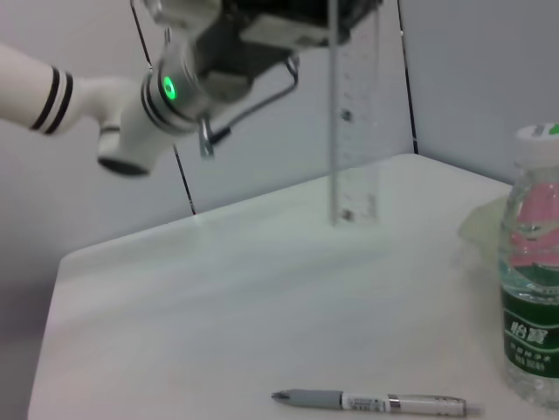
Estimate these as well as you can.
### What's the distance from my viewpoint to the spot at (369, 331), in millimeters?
467 millimeters

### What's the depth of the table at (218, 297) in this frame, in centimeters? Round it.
58 centimeters

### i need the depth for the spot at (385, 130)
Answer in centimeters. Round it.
91 centimeters

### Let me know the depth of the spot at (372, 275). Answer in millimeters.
558 millimeters

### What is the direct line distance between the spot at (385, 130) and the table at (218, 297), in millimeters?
474 millimeters

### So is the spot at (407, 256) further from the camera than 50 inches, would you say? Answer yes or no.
no

